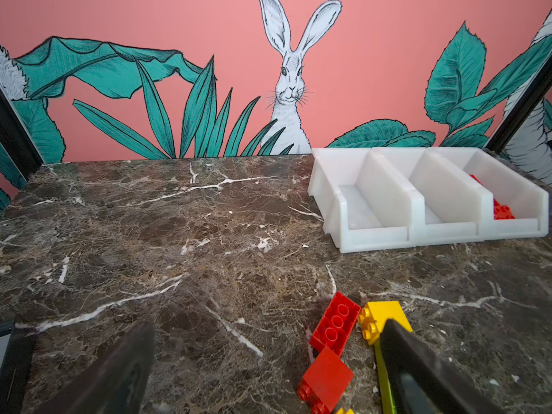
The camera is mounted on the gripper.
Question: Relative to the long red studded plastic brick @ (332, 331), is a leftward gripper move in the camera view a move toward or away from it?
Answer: Away from

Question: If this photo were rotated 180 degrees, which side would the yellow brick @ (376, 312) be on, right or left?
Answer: Left

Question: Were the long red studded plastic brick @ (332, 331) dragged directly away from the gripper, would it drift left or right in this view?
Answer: Right

